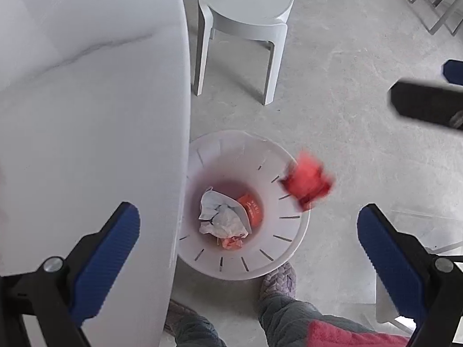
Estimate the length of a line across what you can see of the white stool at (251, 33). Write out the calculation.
True size ≈ 24.8 cm
Edge pixels: (198, 26), (285, 38)
Size in the image = √((285 - 198)² + (38 - 26)²) = 88 px
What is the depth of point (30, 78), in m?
0.230
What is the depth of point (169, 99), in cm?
24.1
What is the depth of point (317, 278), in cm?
87.9
